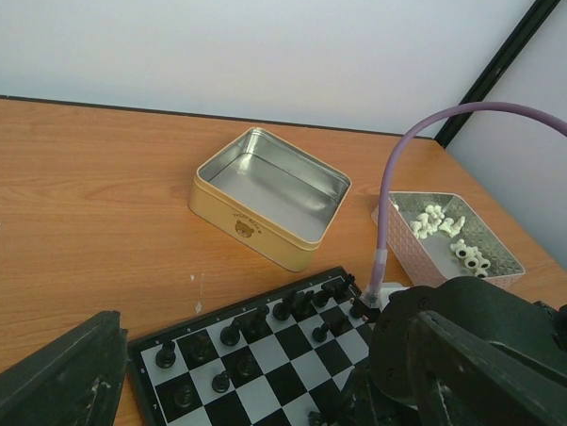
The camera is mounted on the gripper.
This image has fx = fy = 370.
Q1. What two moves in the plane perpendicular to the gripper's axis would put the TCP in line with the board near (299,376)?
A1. right by 1.3 in, down by 9.1 in

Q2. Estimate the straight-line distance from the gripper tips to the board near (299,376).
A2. 11.6 in

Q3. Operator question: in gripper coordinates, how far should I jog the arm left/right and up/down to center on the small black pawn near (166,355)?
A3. left by 3.4 in, down by 7.2 in

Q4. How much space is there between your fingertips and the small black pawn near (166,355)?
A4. 10.2 in

